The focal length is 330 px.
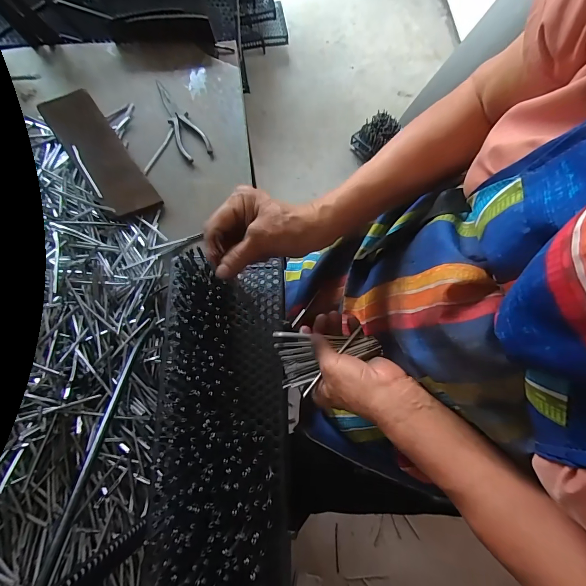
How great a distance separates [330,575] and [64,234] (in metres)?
0.922

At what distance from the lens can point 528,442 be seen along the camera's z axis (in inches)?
9.78

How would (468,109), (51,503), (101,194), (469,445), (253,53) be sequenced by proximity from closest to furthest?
(469,445) < (468,109) < (51,503) < (101,194) < (253,53)

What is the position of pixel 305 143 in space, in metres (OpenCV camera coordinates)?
(0.042, -0.517, 1.154)

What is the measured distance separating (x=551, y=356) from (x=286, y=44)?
57.36 inches

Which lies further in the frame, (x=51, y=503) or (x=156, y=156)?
(x=156, y=156)

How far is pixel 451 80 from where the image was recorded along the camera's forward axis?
1025mm

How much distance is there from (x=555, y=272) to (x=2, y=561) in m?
0.586

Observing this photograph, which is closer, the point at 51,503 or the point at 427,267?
the point at 427,267

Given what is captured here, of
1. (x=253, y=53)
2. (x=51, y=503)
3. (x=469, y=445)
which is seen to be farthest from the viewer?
(x=253, y=53)

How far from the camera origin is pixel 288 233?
12.25 inches

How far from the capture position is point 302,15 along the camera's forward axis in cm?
135.4

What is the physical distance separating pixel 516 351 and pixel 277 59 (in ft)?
4.642

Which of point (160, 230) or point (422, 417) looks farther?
point (160, 230)

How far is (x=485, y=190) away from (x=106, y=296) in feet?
1.512

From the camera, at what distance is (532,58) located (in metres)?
0.234

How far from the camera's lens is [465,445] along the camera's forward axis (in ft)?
0.914

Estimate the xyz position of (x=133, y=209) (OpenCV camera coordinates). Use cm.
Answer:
(-24.9, -13.1, 51.9)

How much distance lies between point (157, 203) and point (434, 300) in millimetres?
441

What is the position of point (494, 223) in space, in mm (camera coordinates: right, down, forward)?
(136, -47, 224)

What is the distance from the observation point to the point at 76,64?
2.053 feet

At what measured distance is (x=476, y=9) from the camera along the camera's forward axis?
136.9 centimetres

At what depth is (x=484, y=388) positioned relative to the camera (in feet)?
0.840
